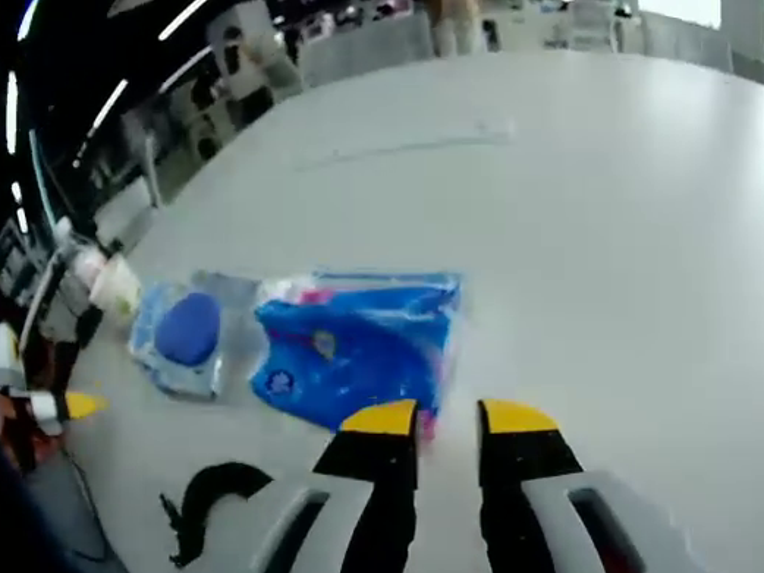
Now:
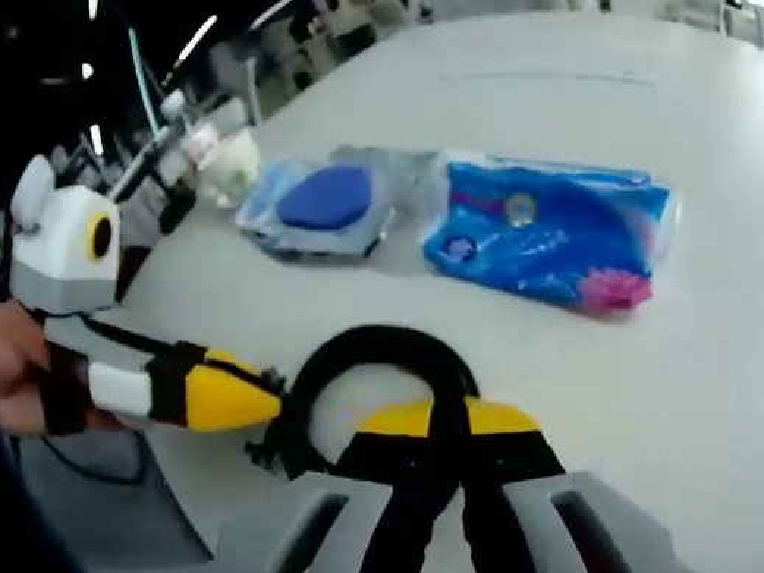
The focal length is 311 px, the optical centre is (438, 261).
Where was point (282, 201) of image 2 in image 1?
[158, 331]
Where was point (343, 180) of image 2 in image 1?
[198, 313]
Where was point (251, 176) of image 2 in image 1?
[133, 304]
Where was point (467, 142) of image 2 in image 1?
[298, 256]
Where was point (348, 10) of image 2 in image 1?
[247, 72]
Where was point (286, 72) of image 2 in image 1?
[193, 139]
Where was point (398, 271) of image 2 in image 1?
[241, 403]
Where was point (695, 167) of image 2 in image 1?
[533, 241]
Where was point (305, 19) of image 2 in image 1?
[208, 83]
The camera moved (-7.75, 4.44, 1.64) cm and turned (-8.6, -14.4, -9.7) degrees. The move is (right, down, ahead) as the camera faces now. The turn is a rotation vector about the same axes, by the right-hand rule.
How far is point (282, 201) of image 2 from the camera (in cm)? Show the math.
In image 1: (158, 331)
Lens distortion: too large to triangulate
Depth by eye ≈ 27.5 cm
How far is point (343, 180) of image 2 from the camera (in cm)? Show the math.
In image 1: (198, 313)
Lens distortion: too large to triangulate
Depth by eye ≈ 25.7 cm
